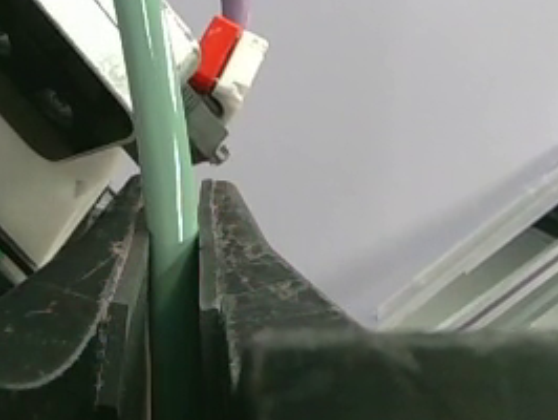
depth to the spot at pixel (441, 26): 78.0 centimeters
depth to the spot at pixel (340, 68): 75.2 centimeters
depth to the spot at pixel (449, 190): 84.9 centimeters
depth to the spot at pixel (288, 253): 79.5 centimeters
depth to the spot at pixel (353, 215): 81.1 centimeters
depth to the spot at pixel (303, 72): 73.8 centimeters
